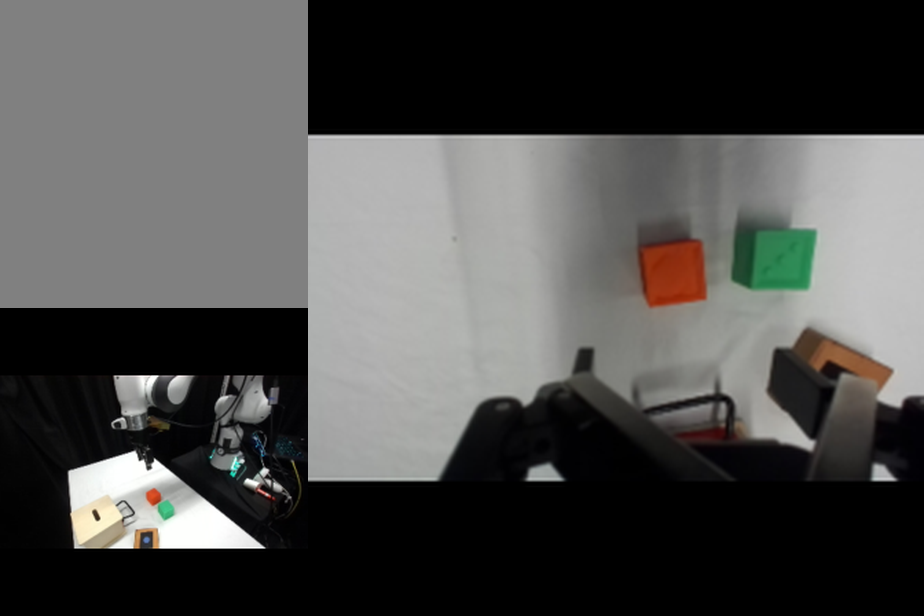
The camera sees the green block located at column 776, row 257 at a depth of 11.8 inches.
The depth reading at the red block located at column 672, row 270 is 12.0 inches.
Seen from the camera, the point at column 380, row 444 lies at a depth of 15.4 inches.
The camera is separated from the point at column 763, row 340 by 14.6 inches.
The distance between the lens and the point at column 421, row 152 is 12.6 inches.
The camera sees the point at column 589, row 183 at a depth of 13.0 inches.
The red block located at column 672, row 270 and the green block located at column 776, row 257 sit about 3.7 inches from each other.
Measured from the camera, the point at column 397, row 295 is 13.8 inches away.
